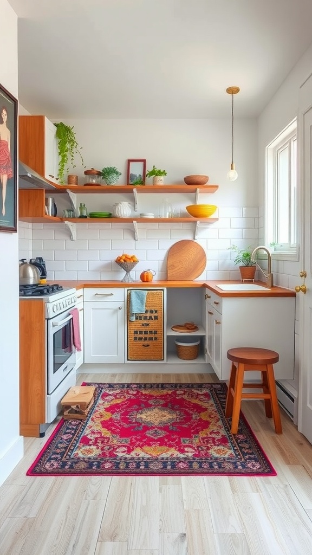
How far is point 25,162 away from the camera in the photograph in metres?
3.33

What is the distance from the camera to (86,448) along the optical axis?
2244 millimetres

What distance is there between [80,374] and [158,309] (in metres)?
1.00

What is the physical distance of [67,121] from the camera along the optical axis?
3979 mm

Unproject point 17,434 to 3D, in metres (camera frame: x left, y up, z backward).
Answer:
(0.79, -0.90, -2.13)

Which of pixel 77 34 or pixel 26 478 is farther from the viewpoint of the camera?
pixel 77 34

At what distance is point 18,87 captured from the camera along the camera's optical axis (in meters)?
3.20

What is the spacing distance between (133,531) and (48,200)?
2875 mm

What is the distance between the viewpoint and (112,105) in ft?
11.8

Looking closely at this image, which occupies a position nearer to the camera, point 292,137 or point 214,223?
point 292,137

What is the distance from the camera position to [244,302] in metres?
2.76

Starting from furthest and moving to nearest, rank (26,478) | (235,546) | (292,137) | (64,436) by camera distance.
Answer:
(292,137)
(64,436)
(26,478)
(235,546)

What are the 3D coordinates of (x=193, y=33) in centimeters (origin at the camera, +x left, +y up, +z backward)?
(-24, 156, -238)

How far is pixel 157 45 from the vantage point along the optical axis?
253cm

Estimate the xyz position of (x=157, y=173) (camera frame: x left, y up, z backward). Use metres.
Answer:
(-0.02, 1.04, -3.73)

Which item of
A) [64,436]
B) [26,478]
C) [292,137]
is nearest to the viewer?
[26,478]

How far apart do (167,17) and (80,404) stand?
2545 millimetres

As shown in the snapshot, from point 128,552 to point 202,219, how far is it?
294 cm

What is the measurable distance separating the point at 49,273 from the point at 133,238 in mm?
983

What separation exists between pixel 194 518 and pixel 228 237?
2.86m

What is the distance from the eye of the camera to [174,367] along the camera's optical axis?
3666mm

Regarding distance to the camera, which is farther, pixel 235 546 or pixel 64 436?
pixel 64 436

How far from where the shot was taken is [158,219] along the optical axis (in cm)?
376
